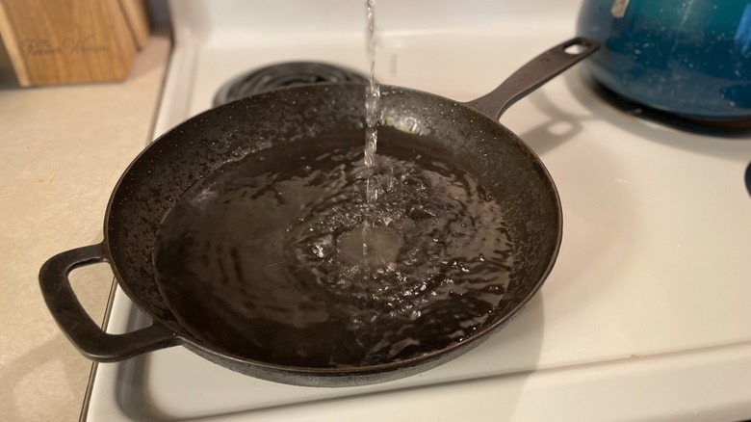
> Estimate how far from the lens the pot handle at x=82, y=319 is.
It's 19.3 inches away.
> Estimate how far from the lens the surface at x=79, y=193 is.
It's 26.0 inches away.
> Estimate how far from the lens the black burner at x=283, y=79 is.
It's 30.7 inches away.
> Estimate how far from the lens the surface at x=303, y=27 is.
It's 34.4 inches away.
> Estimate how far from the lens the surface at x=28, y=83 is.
It's 30.3 inches away.
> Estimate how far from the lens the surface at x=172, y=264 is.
It's 23.6 inches away.
